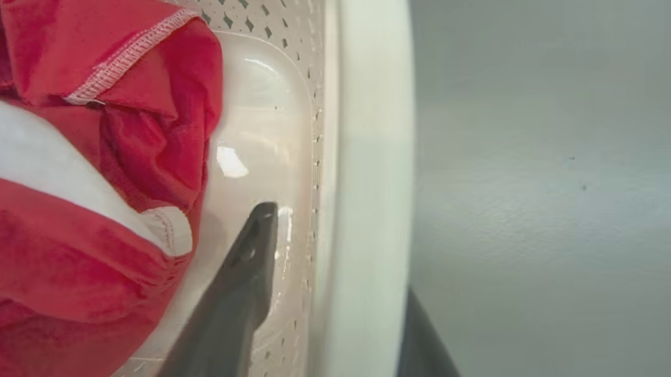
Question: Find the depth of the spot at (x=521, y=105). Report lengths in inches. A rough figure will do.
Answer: approximately 8 inches

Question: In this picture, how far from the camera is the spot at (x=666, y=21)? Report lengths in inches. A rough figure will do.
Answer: approximately 7 inches

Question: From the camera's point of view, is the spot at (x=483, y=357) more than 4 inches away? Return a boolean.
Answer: true

